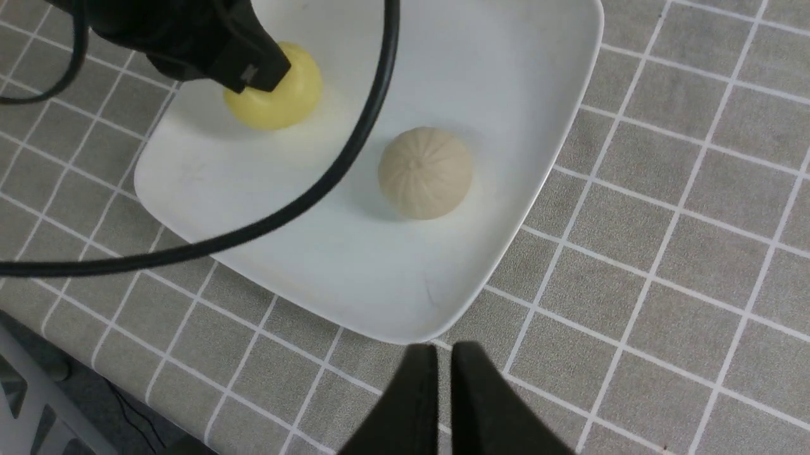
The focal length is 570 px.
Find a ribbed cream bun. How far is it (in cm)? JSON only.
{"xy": [425, 172], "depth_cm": 30.2}
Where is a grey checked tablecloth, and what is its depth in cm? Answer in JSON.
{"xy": [664, 252], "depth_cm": 30.5}
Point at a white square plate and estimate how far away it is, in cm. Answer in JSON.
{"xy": [354, 271], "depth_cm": 34.0}
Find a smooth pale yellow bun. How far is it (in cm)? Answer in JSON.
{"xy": [285, 105], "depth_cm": 34.0}
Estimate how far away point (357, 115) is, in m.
0.36
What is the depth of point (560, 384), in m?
0.30
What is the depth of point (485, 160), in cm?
33.5
